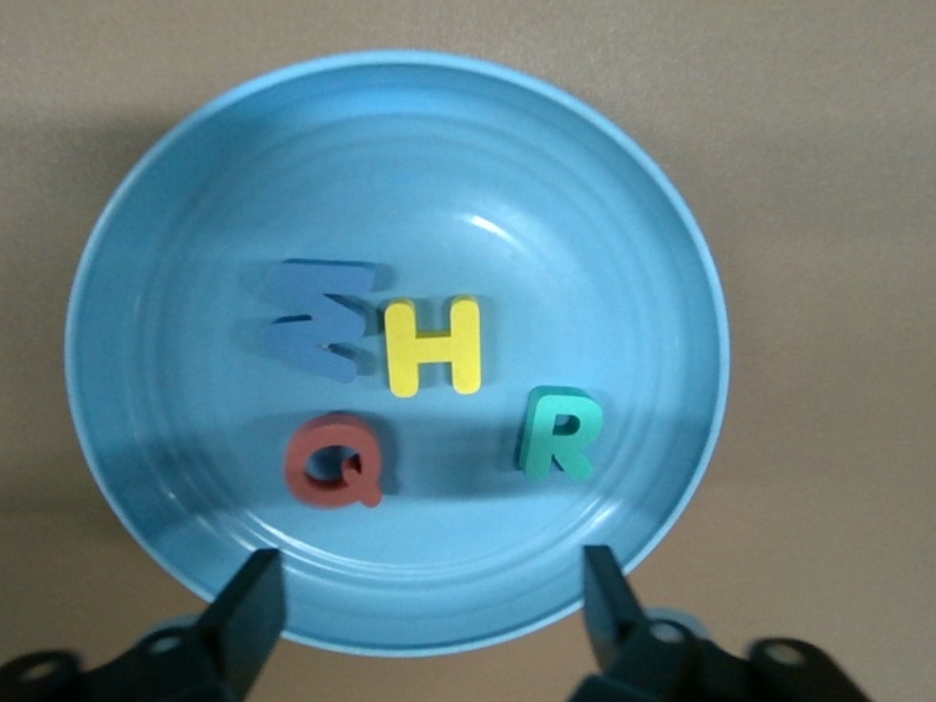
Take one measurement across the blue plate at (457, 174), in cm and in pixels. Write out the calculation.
True span ≈ 19.2 cm
Opposite edges: (104, 213), (693, 489)
Apparent span = √((693 − 104)² + (489 − 213)²) = 650 px
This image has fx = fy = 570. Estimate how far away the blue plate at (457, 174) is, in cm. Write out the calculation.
Depth = focal length × true span ÷ apparent span = 570 × 19.2 ÷ 650 = 16.8 cm
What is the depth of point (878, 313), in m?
0.201
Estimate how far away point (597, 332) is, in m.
0.188
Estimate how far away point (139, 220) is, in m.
0.151
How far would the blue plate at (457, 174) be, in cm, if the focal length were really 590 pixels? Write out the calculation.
Depth = focal length × true span ÷ apparent span = 590 × 19.2 ÷ 650 = 17.4 cm
